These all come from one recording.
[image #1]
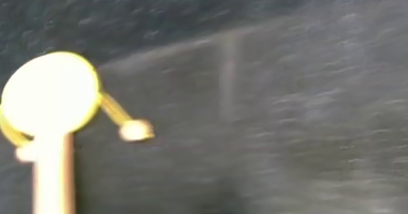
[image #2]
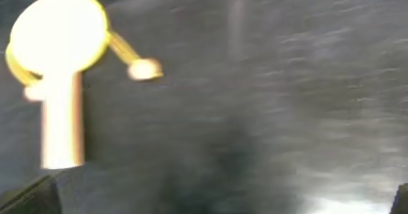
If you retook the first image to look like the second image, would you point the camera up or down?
Down.

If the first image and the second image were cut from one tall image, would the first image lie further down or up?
Up.

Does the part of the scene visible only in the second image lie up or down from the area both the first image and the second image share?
Down.

